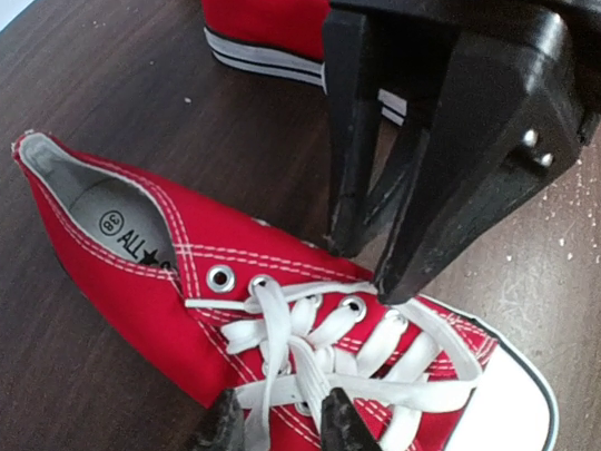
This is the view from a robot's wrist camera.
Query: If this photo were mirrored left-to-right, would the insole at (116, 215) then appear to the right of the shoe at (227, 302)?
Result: yes
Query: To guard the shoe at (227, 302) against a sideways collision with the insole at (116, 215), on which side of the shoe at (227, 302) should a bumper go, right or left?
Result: left
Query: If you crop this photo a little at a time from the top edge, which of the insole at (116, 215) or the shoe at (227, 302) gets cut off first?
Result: the insole
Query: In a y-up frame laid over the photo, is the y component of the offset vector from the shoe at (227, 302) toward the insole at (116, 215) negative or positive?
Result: positive
